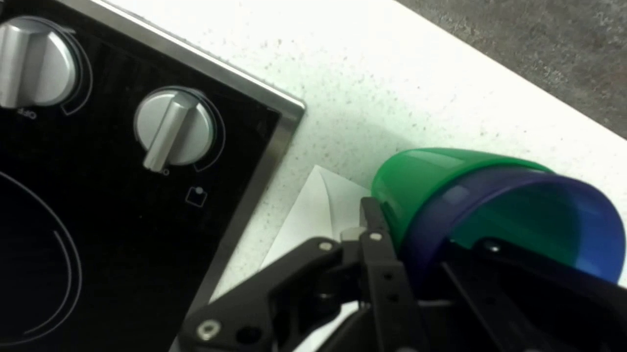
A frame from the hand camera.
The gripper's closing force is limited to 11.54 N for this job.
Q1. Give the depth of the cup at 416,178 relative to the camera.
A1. Around 15.0 cm.

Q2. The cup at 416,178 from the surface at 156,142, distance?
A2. My estimate is 13.1 cm.

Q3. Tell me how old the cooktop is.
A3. I can't tell the cooktop's age from this photo.

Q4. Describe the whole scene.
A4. A black cooktop with silver knobs and a metal edge sits on the left, beside a pale speckled countertop. A black gripper reaches in from the bottom, next to green and blue cup-shaped items that look nested together. Something flat and white lies beneath the gripper, and a grey surface shows in the upper right corner.

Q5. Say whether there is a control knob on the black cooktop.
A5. Yes, the black cooktop has a control knob.

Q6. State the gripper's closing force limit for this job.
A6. 11.54 N

